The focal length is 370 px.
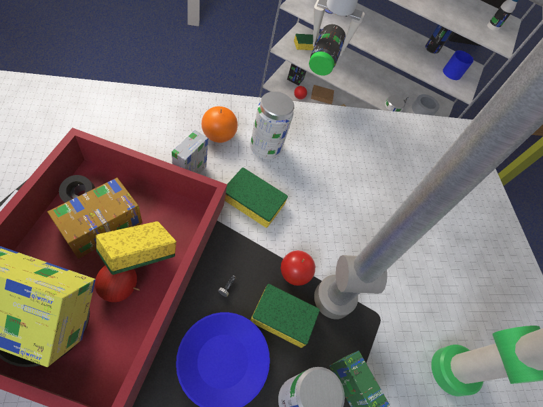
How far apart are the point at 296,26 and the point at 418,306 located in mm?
1620

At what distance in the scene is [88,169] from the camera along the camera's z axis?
72.2 centimetres

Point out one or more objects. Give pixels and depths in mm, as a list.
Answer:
- box (191,152): 679 mm
- jar (327,49): 813 mm
- sponge (254,197): 727 mm

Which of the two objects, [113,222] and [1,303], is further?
[113,222]

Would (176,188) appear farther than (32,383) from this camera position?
Yes

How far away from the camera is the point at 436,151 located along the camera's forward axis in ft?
3.072

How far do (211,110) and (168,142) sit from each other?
11.5 cm

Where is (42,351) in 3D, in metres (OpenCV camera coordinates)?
(-0.278, 0.180, 0.452)

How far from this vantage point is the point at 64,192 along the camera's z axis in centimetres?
64.7

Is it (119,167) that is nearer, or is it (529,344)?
(529,344)

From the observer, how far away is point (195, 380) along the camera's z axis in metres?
0.564

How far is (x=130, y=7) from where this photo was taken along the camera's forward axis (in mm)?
2417

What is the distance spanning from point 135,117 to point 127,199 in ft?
0.854

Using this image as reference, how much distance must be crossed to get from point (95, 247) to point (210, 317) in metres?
0.233

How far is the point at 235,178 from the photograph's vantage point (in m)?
0.742

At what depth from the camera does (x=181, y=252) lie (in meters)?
0.671

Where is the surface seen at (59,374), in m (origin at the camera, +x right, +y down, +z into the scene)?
(-0.308, 0.249, 0.541)

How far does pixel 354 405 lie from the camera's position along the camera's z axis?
1.900 ft
